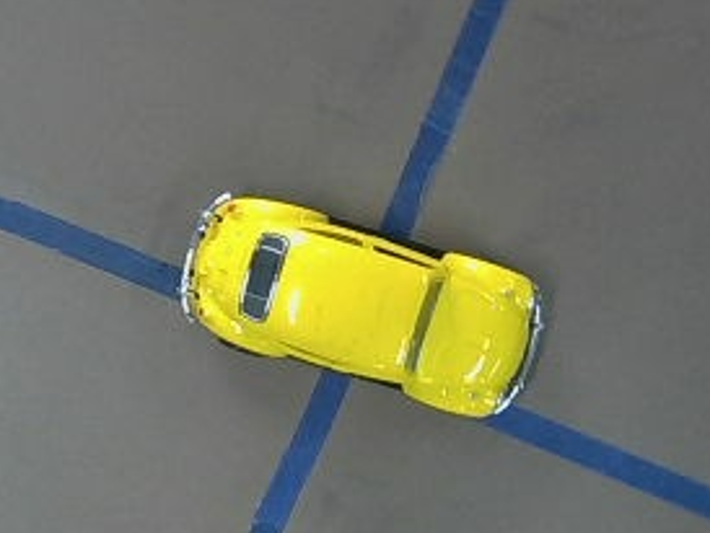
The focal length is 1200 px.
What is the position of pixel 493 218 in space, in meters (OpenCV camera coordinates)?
(0.044, -0.015, 0.393)

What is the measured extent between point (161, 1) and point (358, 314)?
116 millimetres

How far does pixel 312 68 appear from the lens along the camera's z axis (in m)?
0.384

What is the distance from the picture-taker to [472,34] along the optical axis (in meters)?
0.388

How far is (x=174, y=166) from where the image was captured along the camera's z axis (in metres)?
0.382

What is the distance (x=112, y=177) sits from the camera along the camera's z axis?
38.1cm

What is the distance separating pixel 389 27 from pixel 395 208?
0.056m

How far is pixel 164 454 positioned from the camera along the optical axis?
1.272ft

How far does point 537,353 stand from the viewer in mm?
397

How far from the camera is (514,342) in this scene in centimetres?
37.5

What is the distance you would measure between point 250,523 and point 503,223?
12.9cm

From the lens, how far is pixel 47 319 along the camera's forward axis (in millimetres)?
381

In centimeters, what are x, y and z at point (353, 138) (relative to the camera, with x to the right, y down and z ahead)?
(-0.1, -4.0, 38.8)

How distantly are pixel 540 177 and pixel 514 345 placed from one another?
0.057 meters

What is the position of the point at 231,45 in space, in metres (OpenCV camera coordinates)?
(-0.039, -0.069, 0.381)

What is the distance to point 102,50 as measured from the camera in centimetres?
37.7

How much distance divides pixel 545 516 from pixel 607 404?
0.043 meters

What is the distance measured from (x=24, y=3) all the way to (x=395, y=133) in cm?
12.2
